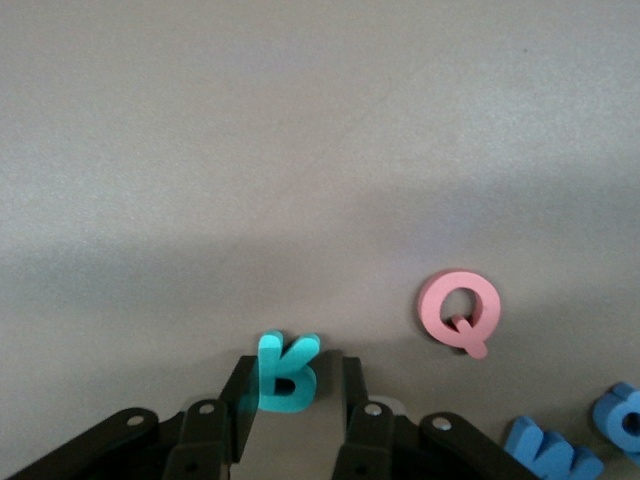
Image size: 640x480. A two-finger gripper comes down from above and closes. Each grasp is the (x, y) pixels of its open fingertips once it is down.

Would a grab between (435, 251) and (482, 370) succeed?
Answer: Yes

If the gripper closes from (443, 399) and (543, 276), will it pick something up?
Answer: No

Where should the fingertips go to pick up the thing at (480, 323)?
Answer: [[415, 353], [499, 257]]

